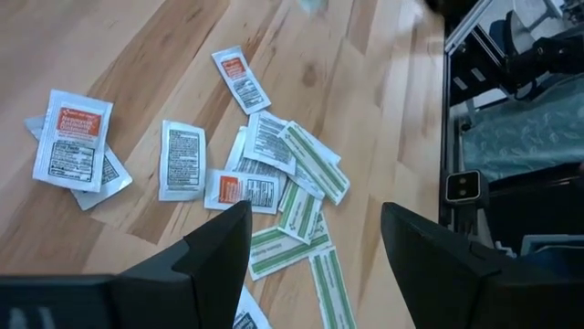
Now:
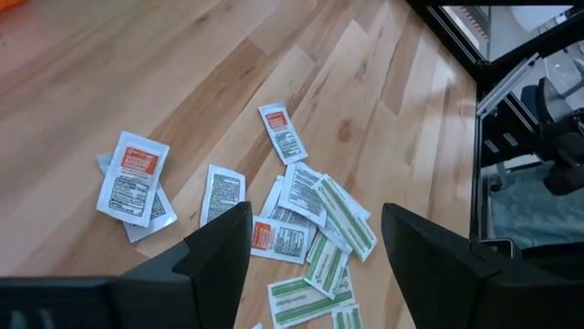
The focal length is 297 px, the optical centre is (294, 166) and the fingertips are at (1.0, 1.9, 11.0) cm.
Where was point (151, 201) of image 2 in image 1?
[100, 165]
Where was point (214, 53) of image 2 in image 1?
out of view
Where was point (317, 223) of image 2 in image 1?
[286, 172]
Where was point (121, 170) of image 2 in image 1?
[59, 134]
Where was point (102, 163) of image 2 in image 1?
[33, 127]
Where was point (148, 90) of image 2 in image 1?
[77, 41]
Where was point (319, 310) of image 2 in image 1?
[296, 256]
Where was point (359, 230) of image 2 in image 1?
[331, 175]
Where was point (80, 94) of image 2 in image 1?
out of view
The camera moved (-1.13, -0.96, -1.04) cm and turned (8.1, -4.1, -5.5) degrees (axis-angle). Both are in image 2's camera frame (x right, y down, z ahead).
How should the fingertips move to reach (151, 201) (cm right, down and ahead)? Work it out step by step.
Same point in image 1: (100, 165)
Lens distortion: small
Corrected for the turn = (100, 165) rotated by (-8.1, 4.1, 5.5) degrees = (127, 189)
Parallax in x = 127 − 151 = -24 px
Pixels from centre = 127 − 294 = -167 px
Depth = (focal length × move right − pixels from centre × move ahead) / parallax = (297 × (-1.13) − (-167) × (-1.04)) / (-24) = (-335.61 − 173.68) / (-24) = -509.29 / (-24) = 21.2 cm
Right of the camera = (x − centre x) × depth / focal length = (151 − 294) × 21.2 / 297 = -10.2 cm
Down from the camera = (y − centre y) × depth / focal length = (201 − 166) × 21.2 / 297 = 2.5 cm
Offset = (right, down, depth) − fingertips = (-10.2, 2.5, 21.2) − (1.0, 1.9, 11.0) = (-11.2, 0.6, 10.2) cm
Between the fingers? no
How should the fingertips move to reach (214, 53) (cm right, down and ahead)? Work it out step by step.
Same point in image 1: out of view, so can't triangulate
Depth by eye ≈ 28.4 cm
Right of the camera = (x − centre x) × depth / focal length = (214 − 294) × 28.4 / 297 = -7.6 cm
Down from the camera = (y − centre y) × depth / focal length = (53 − 166) × 28.4 / 297 = -10.8 cm
Offset = (right, down, depth) − fingertips = (-7.6, -10.8, 28.4) − (1.0, 1.9, 11.0) = (-8.6, -12.7, 17.4) cm
Between the fingers? no
